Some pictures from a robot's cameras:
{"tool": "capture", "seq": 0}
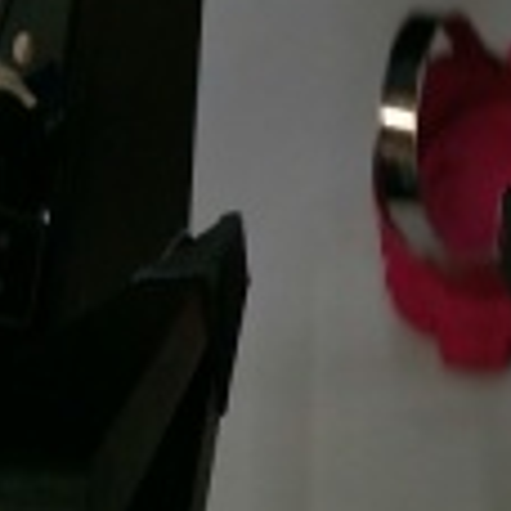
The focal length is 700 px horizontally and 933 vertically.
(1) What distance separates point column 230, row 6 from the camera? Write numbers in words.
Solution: three hundred forty-five millimetres
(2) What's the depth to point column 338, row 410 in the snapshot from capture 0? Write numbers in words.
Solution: two hundred sixty-three millimetres
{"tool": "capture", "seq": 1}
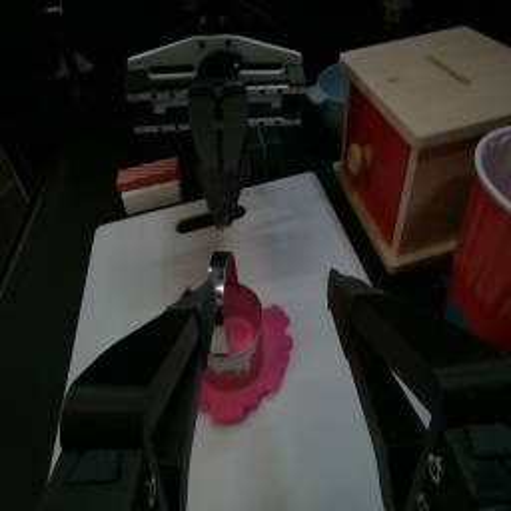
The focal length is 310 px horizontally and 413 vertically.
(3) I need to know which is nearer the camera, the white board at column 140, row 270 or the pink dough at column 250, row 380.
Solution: the pink dough
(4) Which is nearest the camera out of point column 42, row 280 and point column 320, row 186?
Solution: point column 42, row 280
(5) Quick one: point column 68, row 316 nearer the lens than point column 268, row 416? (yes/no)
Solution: no
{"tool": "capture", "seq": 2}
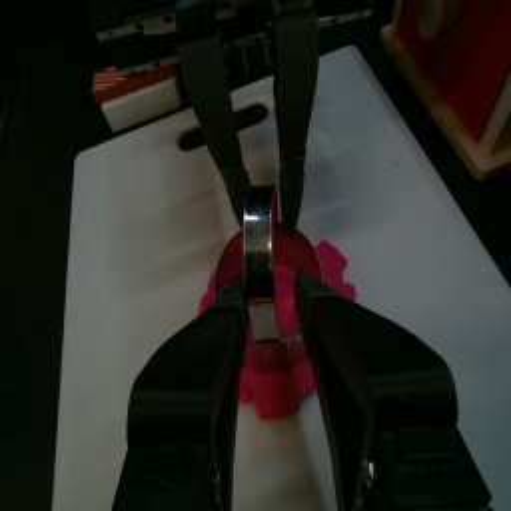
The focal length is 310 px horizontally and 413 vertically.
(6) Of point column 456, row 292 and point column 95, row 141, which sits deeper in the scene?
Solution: point column 95, row 141
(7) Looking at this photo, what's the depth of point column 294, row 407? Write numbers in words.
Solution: one hundred seventy millimetres
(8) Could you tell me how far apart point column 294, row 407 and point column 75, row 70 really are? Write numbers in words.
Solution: three hundred seventy-two millimetres
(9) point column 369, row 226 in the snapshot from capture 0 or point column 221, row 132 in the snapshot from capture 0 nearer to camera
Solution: point column 369, row 226 in the snapshot from capture 0
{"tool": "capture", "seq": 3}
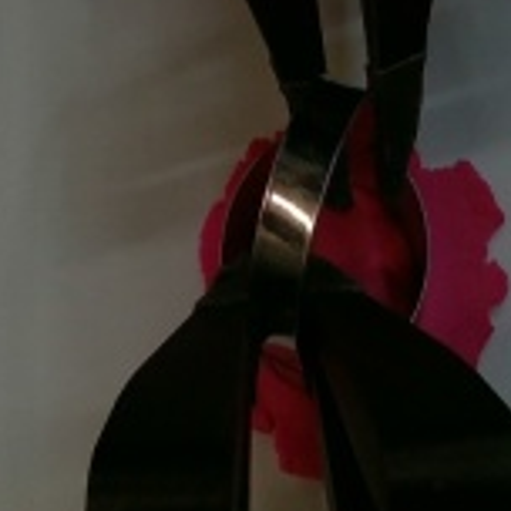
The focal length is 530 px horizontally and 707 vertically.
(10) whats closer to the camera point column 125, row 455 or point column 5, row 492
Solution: point column 125, row 455
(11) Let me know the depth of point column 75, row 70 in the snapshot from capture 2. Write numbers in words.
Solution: three hundred fifty-nine millimetres
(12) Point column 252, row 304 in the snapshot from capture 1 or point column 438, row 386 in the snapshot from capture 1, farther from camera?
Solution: point column 252, row 304 in the snapshot from capture 1
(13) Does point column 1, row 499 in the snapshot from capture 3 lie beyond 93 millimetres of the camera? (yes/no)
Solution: yes
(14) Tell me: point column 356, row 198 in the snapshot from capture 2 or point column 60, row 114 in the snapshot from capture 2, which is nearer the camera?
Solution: point column 356, row 198 in the snapshot from capture 2
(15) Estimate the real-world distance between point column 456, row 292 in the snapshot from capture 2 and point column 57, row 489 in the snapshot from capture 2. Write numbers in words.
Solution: two hundred forty-seven millimetres
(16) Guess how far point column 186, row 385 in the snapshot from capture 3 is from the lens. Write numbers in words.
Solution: eighty-nine millimetres
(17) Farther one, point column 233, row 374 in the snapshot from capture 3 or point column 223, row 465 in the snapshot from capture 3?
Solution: point column 233, row 374 in the snapshot from capture 3
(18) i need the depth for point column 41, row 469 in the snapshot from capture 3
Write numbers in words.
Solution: one hundred ninety-one millimetres
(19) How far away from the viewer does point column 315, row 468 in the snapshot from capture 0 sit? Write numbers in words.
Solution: two hundred sixty-three millimetres
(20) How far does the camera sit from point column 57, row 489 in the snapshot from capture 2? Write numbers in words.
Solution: one hundred seventy-one millimetres
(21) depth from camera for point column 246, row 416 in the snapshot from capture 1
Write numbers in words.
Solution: two hundred thirty-three millimetres
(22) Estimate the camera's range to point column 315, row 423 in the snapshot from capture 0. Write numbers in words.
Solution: two hundred sixty-eight millimetres
